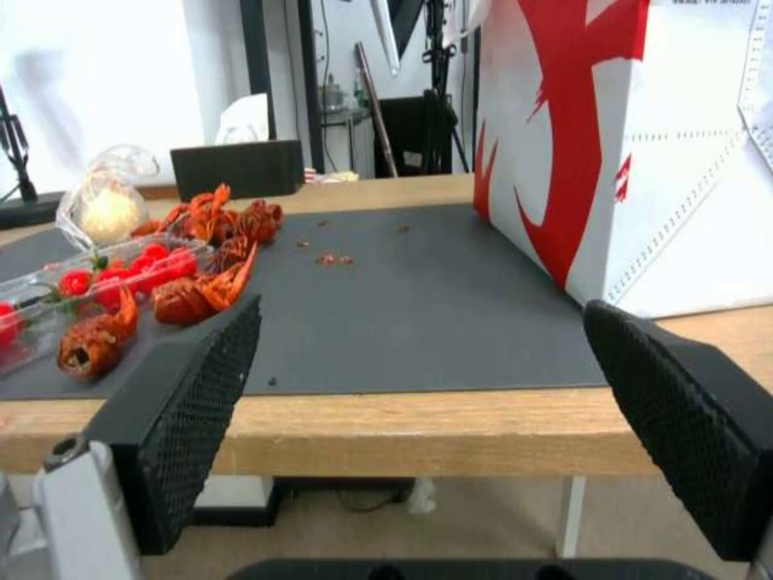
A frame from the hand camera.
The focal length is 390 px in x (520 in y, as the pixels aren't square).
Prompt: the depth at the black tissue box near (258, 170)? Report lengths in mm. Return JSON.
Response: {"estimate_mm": 756}

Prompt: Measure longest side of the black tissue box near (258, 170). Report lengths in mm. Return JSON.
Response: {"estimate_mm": 245}

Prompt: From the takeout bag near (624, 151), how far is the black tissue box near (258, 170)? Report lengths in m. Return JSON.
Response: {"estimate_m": 0.656}

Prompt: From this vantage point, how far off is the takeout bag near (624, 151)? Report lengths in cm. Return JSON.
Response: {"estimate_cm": 24.9}

